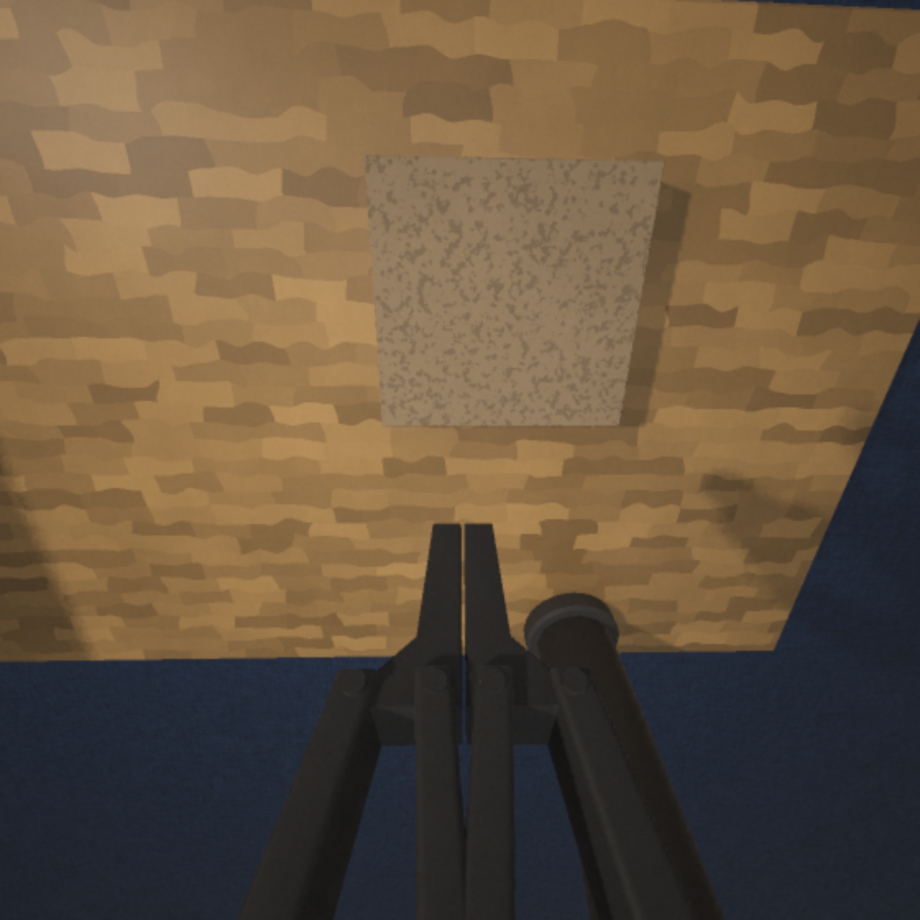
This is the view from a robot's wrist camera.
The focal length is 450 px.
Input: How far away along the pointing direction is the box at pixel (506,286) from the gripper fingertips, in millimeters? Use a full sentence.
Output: The box at pixel (506,286) lies ahead of the gripper tips, along the gripper axis, by 196 millimeters.
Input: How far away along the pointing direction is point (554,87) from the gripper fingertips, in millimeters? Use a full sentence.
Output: Point (554,87) lies ahead of the gripper tips, along the gripper axis, by 262 millimeters.
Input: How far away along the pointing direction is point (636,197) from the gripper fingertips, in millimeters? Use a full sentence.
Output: Point (636,197) lies ahead of the gripper tips, along the gripper axis, by 209 millimeters.
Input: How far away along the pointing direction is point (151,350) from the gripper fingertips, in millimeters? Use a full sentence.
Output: Point (151,350) lies ahead of the gripper tips, along the gripper axis, by 219 millimeters.
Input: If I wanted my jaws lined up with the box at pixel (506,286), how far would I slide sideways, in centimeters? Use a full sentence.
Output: Laterally, the box at pixel (506,286) lies away from the gripper tips by 2.8 centimeters right.
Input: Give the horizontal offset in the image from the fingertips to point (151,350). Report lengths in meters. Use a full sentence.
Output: Relative to the jaws, the side-to-side position of point (151,350) is 0.220 meters left.
